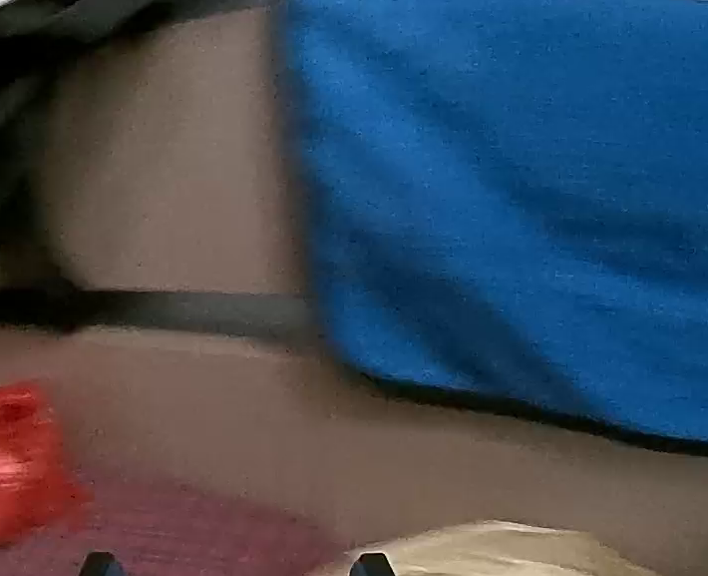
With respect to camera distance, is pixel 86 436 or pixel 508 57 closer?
pixel 508 57

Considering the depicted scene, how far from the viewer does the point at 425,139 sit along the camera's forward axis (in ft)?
0.72

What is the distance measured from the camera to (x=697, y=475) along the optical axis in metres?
0.24

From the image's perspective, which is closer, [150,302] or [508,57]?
[508,57]

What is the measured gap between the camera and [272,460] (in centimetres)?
30.6

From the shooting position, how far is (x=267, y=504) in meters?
0.32

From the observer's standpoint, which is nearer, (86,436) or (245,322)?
(245,322)

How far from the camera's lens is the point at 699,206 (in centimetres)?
19.4

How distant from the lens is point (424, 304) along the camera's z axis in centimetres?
23.8

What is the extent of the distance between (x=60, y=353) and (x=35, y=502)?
3.54 inches

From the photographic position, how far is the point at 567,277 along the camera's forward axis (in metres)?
0.22

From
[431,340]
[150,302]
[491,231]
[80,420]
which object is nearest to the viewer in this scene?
[491,231]

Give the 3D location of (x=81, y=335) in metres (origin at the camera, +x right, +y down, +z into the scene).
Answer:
(-0.153, 0.024, 0.321)

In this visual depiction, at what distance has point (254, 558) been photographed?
10.98 inches

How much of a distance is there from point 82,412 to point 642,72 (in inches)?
13.47

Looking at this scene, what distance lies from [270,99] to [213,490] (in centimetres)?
21.5

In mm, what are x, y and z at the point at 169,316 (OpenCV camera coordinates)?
(-94, 14, 304)

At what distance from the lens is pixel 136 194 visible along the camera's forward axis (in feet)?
0.91

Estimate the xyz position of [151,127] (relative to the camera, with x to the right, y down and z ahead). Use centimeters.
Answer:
(-8.8, -7.6, 26.3)

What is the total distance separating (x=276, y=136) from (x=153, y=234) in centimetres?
8.2

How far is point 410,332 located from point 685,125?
13.6 centimetres

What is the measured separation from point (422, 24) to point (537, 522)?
8.69 inches

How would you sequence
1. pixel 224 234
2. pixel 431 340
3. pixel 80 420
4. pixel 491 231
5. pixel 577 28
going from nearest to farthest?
pixel 577 28
pixel 491 231
pixel 431 340
pixel 224 234
pixel 80 420
